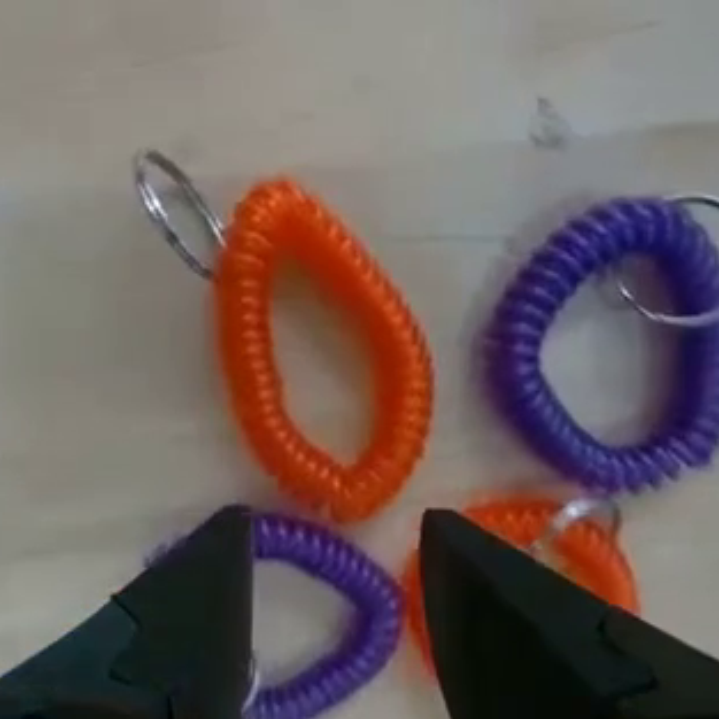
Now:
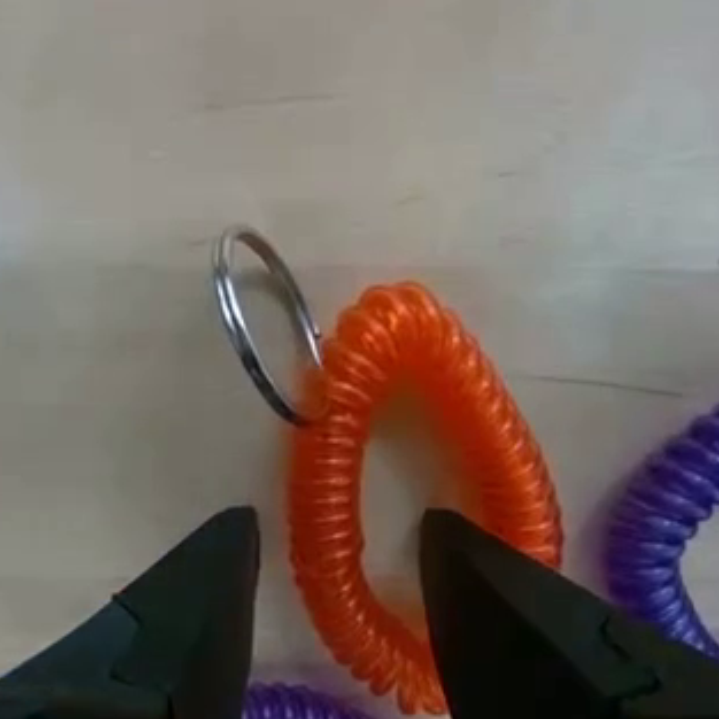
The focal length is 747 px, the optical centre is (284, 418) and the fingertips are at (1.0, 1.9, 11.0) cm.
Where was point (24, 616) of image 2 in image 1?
[38, 491]
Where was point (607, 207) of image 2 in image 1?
[436, 102]
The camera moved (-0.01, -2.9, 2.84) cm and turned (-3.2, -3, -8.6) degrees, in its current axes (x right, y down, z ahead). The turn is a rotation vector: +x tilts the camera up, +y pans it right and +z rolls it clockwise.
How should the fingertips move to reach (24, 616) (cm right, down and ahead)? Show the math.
Match in image 1: (38, 491)
Lens distortion: small
With the camera's turn undone = (38, 491) rotated by (3.2, 3, 8.6) degrees = (76, 414)
Disparity in y = 414 - 616 = -202 px
Pixels from centre = 414 - 418 = -4 px
Depth = (focal length · move down - pixels from centre · move ahead) / disparity = (747 · (-2.9) - (-4) · 2.84) / (-202) = (-2166.3 - (-11.36)) / (-202) = -2154.94 / (-202) = 10.7 cm
Right of the camera = (x - centre x) · depth / focal length = (24 - 284) · 10.7 / 747 = -3.7 cm
Down from the camera = (y - centre y) · depth / focal length = (616 - 418) · 10.7 / 747 = 2.8 cm
Offset = (right, down, depth) - fingertips = (-3.7, 2.8, 10.7) - (1.0, 1.9, 11.0) = (-4.7, 0.9, -0.3) cm
Would closing now pinch that exact spot? maybe
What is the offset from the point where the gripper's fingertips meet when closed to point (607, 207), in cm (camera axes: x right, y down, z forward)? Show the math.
Match in image 1: (436, 102)
Lens distortion: small
With the camera's turn undone = (436, 102) rotated by (3.2, 3, 8.6) degrees = (532, 77)
Disparity in y = 77 - 207 = -130 px
Pixels from centre = 77 - 418 = -341 px
Depth = (focal length · move down - pixels from centre · move ahead) / disparity = (747 · (-2.9) - (-341) · 2.84) / (-130) = (-2166.3 - (-968.44)) / (-130) = -1197.86 / (-130) = 9.2 cm
Right of the camera = (x - centre x) · depth / focal length = (607 - 284) · 9.2 / 747 = 4.0 cm
Down from the camera = (y - centre y) · depth / focal length = (207 - 418) · 9.2 / 747 = -2.6 cm
Offset = (right, down, depth) - fingertips = (4.0, -2.6, 9.2) - (1.0, 1.9, 11.0) = (3.0, -4.5, -1.8) cm
Would closing now pinch that exact spot? no
